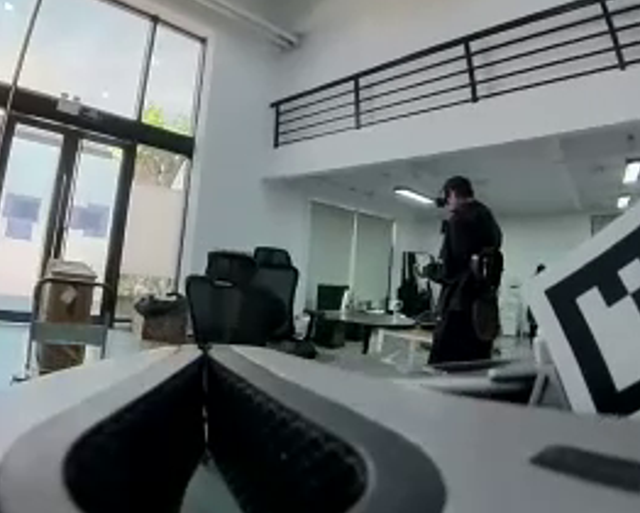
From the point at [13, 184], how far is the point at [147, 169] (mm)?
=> 1717 mm
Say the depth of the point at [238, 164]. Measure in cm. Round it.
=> 507 cm
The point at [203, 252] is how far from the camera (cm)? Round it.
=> 473 cm
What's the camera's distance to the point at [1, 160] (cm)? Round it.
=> 280 cm
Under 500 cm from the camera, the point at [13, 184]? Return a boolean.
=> True
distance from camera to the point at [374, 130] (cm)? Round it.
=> 442 cm
